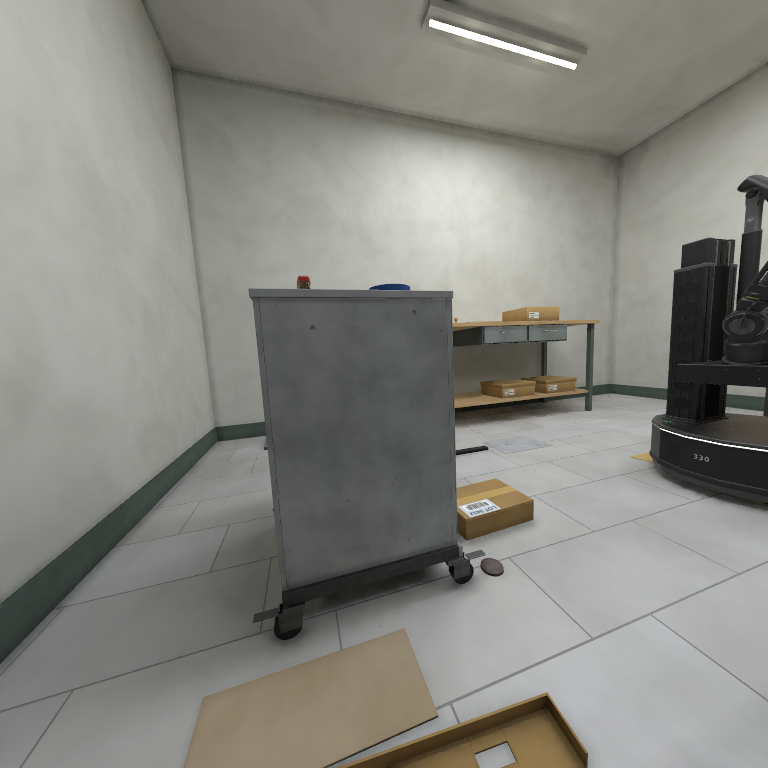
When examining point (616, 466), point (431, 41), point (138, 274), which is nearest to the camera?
point (138, 274)

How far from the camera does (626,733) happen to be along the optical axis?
0.469m

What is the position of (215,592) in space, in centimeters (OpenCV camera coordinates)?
(-47.9, 59.3, 79.9)

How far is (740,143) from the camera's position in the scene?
235.9 centimetres

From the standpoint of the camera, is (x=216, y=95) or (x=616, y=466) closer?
(x=616, y=466)

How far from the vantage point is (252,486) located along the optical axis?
1.453 meters

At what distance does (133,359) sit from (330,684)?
4.661 feet

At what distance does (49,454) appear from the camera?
31.90 inches

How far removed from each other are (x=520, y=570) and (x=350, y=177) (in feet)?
9.514

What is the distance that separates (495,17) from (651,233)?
2.552 metres

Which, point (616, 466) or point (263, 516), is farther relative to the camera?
point (616, 466)

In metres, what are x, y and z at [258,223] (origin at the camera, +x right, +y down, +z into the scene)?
(-1.005, -1.286, 2.250)

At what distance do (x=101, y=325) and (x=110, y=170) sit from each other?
2.343 feet

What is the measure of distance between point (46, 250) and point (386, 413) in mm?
1155

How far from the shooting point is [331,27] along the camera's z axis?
71.27 inches

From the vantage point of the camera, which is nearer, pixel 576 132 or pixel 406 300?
pixel 406 300

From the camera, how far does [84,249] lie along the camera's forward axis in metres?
1.015

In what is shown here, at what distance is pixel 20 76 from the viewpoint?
820mm

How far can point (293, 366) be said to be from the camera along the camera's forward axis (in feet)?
2.017

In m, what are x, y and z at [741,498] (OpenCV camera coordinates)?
(1.429, 0.458, 1.123)

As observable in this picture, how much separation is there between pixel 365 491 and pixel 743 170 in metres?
4.044

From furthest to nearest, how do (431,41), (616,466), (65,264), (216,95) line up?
(216,95)
(431,41)
(616,466)
(65,264)

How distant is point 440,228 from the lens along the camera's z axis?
269.2 cm
